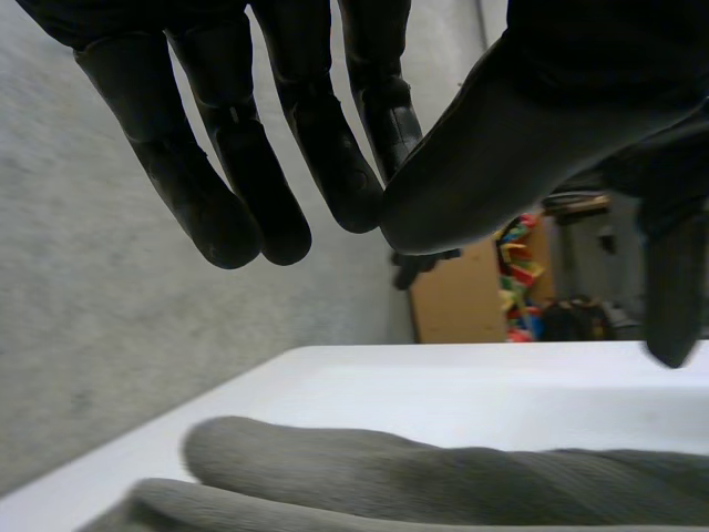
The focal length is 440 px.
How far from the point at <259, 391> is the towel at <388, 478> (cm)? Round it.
47 cm
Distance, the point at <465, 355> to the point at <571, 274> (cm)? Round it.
193 cm
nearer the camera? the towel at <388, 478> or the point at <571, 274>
The towel at <388, 478>
